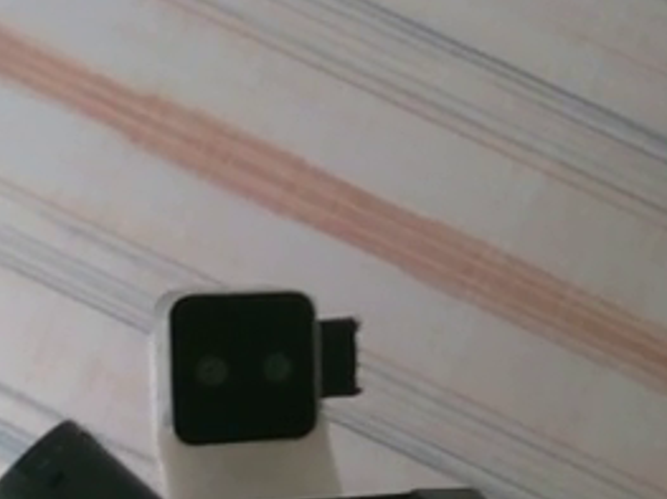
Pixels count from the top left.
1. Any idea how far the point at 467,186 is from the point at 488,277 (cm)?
Roughly 6 cm in a straight line.
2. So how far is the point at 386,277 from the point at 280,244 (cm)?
My estimate is 7 cm.
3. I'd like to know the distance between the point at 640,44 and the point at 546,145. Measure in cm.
8 cm
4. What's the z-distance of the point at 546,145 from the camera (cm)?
Depth: 62 cm.
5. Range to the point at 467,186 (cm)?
Its depth is about 62 cm.
